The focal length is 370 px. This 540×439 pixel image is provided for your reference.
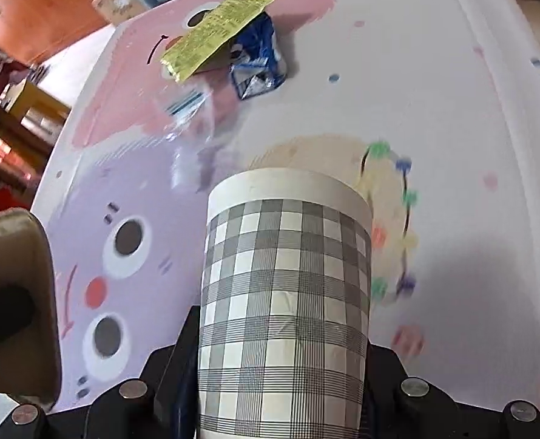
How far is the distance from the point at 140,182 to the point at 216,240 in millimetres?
306

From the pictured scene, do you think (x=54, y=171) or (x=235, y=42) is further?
(x=54, y=171)

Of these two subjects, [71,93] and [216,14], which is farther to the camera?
[71,93]

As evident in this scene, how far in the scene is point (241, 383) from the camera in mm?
78

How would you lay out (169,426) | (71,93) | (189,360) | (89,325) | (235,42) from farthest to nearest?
(71,93) > (235,42) > (89,325) > (189,360) > (169,426)

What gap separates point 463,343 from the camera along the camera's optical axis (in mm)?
205

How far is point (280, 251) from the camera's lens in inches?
3.52

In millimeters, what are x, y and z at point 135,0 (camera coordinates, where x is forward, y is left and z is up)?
(1938, 849, 1381)

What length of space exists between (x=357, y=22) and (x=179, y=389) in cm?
39.8

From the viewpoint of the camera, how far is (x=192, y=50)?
1.202 feet

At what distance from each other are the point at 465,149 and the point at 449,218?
0.061 metres

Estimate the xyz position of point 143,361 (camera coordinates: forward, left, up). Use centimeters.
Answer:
(28.5, 10.7, -11.9)

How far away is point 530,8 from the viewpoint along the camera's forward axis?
43.38 inches

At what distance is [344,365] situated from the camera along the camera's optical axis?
8.0 cm

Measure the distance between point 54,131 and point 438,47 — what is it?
6.319 feet

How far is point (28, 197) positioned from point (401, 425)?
2026 millimetres

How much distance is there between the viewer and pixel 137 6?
1.987 metres

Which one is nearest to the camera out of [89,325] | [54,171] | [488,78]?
[488,78]

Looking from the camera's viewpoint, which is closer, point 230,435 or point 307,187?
point 230,435

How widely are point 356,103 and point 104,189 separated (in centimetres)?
29.0

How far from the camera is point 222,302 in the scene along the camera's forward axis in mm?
89

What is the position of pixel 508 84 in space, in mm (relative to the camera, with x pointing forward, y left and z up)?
(264, -210, 121)

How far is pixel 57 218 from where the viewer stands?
1.371ft
